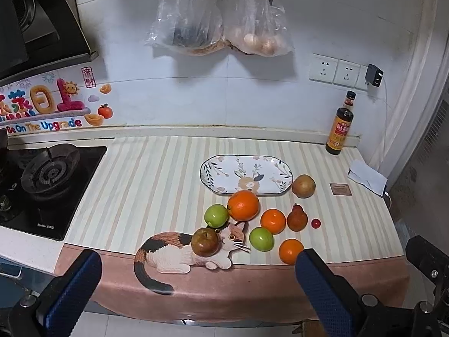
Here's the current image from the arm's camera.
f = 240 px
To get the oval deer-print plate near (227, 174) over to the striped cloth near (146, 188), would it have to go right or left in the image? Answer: left
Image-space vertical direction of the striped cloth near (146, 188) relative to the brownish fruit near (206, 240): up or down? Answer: up
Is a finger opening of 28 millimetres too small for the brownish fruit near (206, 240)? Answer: Yes
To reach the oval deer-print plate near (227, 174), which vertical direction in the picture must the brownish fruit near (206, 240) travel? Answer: up
